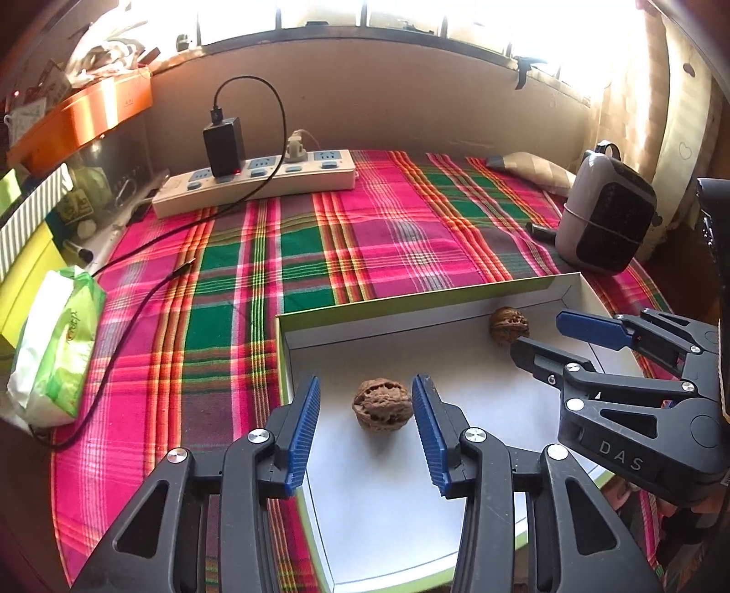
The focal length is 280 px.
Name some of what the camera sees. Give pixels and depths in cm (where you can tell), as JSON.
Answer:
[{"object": "green tissue pack", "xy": [57, 342]}, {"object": "white power strip", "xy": [256, 183], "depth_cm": 27.3}]

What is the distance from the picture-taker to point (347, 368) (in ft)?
0.544

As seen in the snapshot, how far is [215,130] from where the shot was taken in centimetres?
22.9

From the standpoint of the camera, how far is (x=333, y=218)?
25.9 centimetres

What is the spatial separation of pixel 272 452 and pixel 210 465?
21mm

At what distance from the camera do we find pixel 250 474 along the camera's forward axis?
0.061 m

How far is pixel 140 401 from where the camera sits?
0.451ft

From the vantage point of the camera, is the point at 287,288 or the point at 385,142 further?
the point at 385,142

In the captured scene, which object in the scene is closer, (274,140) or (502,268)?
(502,268)

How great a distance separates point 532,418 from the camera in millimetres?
148

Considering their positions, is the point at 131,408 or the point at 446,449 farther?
the point at 131,408

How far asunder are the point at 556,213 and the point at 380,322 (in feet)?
1.171

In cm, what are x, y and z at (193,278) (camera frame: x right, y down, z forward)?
(-14.5, -2.7, 20.6)

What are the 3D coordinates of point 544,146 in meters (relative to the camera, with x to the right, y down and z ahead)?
(0.402, -0.369, 0.456)

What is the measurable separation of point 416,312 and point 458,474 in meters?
0.114

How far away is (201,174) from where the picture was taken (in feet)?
0.931

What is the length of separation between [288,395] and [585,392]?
0.454ft

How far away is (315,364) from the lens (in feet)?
0.544
